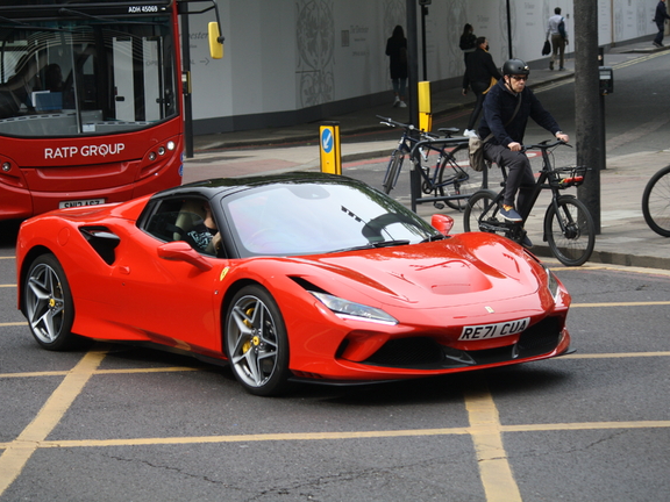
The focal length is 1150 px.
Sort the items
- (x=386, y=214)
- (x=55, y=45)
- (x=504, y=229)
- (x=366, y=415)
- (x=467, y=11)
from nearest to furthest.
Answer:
(x=366, y=415) < (x=386, y=214) < (x=504, y=229) < (x=55, y=45) < (x=467, y=11)

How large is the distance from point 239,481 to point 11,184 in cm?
898

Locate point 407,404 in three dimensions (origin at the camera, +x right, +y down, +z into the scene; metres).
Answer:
(0.38, 0.81, 6.06)

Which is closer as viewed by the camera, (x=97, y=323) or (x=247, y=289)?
(x=247, y=289)

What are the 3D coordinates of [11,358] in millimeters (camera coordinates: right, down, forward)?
(-2159, 717, 7653)

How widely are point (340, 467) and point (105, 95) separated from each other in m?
9.68

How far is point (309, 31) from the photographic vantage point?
94.5 ft

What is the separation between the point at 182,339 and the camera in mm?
6859

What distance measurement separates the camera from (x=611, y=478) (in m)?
4.75

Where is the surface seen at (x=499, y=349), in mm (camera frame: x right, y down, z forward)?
(872, 521, 6106)

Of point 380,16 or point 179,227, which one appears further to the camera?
point 380,16

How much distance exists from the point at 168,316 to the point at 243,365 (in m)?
0.74

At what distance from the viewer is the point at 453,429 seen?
18.3ft

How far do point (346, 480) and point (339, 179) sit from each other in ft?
9.98

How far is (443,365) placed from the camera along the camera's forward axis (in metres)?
5.95

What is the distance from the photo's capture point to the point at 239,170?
19.8 metres

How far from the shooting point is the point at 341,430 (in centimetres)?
562

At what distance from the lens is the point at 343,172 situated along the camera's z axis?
19.9 metres

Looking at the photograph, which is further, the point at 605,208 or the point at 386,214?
the point at 605,208

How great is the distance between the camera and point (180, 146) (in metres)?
14.4

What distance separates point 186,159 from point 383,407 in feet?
54.1

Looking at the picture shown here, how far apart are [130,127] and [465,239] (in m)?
7.70

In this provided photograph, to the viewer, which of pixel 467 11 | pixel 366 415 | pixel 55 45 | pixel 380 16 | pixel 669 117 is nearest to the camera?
pixel 366 415
